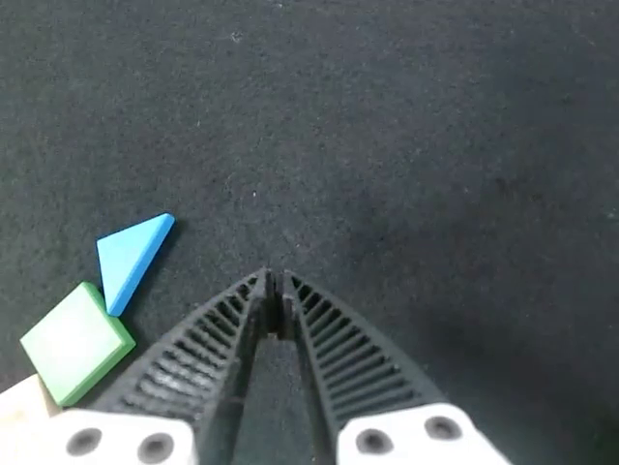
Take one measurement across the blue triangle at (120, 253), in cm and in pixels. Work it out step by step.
True size ≈ 2.6 cm
Edge pixels: (97, 239), (147, 269)
Size in the image = √((147 - 97)² + (269 - 239)²) = 58 px
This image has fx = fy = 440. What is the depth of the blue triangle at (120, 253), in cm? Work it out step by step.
Depth = focal length × true size / size in the image = 440 × 2.6 / 58 = 19.7 cm
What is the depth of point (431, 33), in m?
0.199
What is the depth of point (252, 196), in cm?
19.2
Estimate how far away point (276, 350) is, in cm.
16.9
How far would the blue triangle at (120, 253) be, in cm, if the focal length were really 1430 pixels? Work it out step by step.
Depth = focal length × true size / size in the image = 1430 × 2.6 / 58 = 64.1 cm
